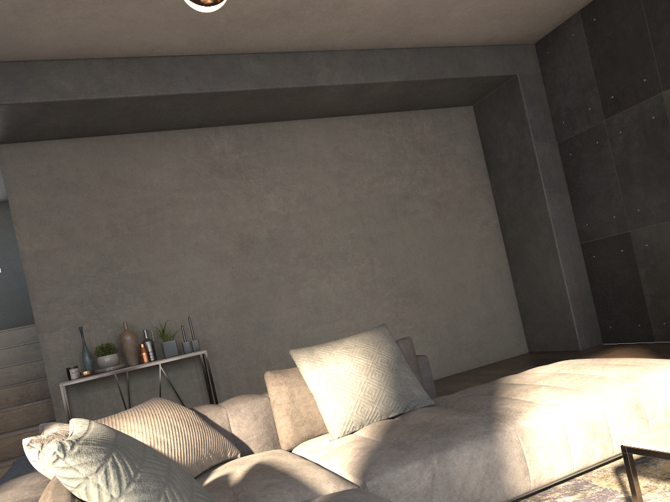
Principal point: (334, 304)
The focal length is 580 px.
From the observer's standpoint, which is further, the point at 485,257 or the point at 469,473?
the point at 485,257

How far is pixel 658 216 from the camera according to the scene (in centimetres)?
488

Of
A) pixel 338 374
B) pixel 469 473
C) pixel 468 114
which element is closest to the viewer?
pixel 469 473

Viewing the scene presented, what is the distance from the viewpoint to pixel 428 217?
19.5ft

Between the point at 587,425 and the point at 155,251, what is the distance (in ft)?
12.4

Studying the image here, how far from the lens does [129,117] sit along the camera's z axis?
181 inches

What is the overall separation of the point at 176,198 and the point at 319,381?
3.05m

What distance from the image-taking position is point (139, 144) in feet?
16.2

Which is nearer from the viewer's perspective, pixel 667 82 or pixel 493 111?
pixel 667 82

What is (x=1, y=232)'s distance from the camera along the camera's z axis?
598 cm

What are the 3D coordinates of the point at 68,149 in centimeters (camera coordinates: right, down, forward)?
(-219, -127, 474)

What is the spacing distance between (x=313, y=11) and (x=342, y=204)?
6.05ft

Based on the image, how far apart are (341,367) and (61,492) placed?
1.62 meters

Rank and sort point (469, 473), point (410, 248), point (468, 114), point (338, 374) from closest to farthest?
1. point (469, 473)
2. point (338, 374)
3. point (410, 248)
4. point (468, 114)

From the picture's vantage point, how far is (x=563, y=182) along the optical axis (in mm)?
5694

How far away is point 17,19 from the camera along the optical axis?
3.52 m

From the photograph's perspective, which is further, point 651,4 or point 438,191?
point 438,191

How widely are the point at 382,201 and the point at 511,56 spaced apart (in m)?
1.86

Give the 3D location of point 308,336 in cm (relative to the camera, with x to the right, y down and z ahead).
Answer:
(-25, 31, 535)

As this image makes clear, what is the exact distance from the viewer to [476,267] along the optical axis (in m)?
6.11

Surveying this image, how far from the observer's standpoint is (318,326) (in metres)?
5.40

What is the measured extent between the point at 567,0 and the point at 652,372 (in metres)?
3.84

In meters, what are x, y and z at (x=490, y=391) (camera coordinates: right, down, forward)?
(0.72, 0.40, 2.67)
